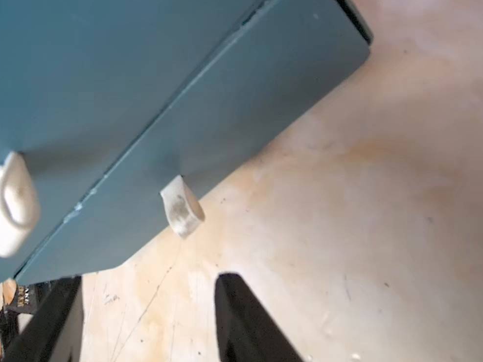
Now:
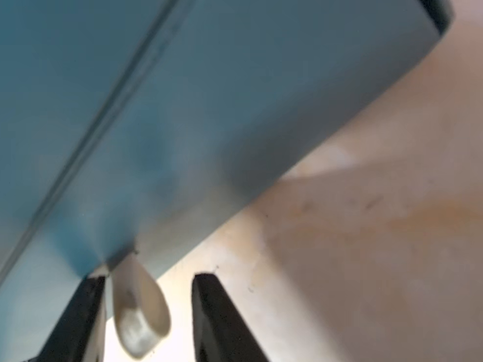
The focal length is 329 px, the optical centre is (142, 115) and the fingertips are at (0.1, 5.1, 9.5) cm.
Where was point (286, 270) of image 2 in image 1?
[272, 193]
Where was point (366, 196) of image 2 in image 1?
[324, 142]
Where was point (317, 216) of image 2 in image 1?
[294, 157]
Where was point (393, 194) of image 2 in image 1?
[339, 140]
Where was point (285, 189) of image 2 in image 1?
[275, 143]
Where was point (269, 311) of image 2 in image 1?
[259, 222]
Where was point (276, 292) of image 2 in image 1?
[264, 208]
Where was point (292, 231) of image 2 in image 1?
[278, 168]
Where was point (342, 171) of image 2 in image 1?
[311, 129]
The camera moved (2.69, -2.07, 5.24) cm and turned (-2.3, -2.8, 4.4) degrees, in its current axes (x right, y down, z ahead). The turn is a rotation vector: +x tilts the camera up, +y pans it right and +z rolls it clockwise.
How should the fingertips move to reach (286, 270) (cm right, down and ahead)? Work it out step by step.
In image 1: (272, 193)
Lens distortion: small
Corrected for the turn = (272, 193) rotated by (2.3, 2.8, -4.4) degrees = (295, 170)
Shift in y = 170 − 270 = -100 px
Pixels from centre = 170 − 115 = 55 px
Depth = (focal length × move down − pixels from centre × move ahead) ÷ shift = (329 × (-2.07) − 55 × 5.24) ÷ (-100) = (-681.03 − 288.2) ÷ (-100) = -969.23 ÷ (-100) = 9.7 cm
Right of the camera ≈ 4.2 cm
Down from the camera ≈ 4.3 cm
From the fingertips = (right, down, depth) − fingertips = (4.2, 4.3, 9.7) − (0.1, 5.1, 9.5) = (4.1, -0.8, 0.2) cm
Between the fingers? maybe
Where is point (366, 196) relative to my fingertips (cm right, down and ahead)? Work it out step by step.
In image 1: (324, 142)
Lens distortion: small
Corrected for the turn = (324, 142) rotated by (2.3, 2.8, -4.4) degrees = (346, 114)
Shift in y = 114 − 196 = -82 px
Pixels from centre = 114 − 115 = -1 px
Depth = (focal length × move down − pixels from centre × move ahead) ÷ shift = (329 × (-2.07) − (-1) × 5.24) ÷ (-82) = (-681.03 − (-5.24)) ÷ (-82) = -675.79 ÷ (-82) = 8.2 cm
Right of the camera = (x − centre x) × depth ÷ focal length = (366 − 142) × 8.2 ÷ 329 = 5.6 cm
Down from the camera = (y − centre y) × depth ÷ focal length = (196 − 115) × 8.2 ÷ 329 = 2.0 cm
From the fingertips = (right, down, depth) − fingertips = (5.6, 2.0, 8.2) − (0.1, 5.1, 9.5) = (5.5, -3.1, -1.3) cm
Between the fingers? no
